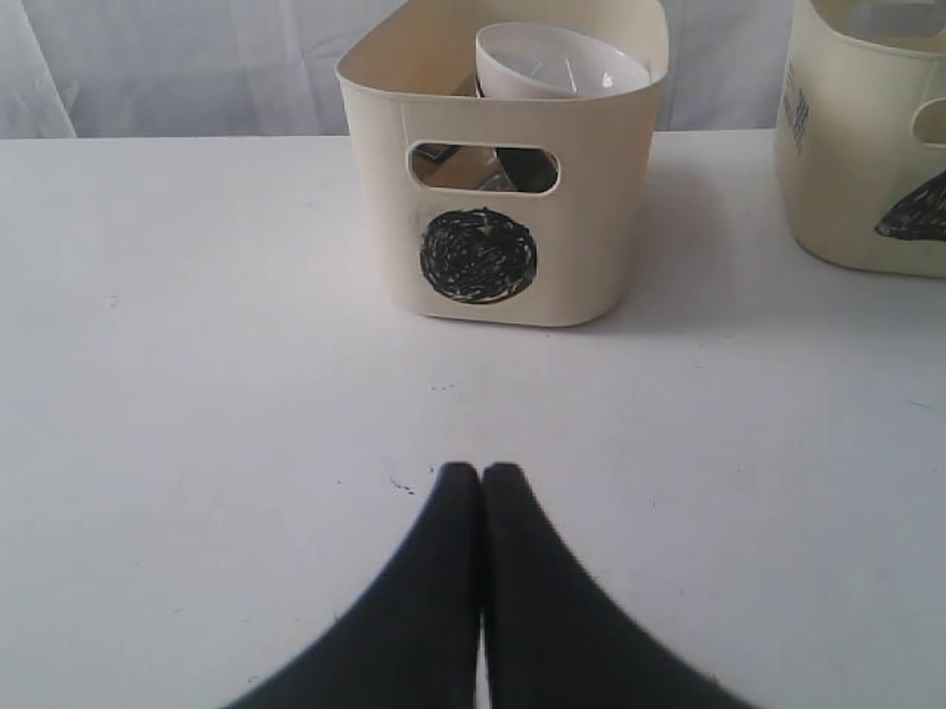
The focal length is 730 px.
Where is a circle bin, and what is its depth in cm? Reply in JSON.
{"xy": [470, 254], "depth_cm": 40.4}
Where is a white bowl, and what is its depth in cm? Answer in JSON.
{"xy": [526, 59], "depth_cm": 47.8}
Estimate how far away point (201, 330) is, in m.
0.45
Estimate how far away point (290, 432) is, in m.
0.37
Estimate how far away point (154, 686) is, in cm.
26.1
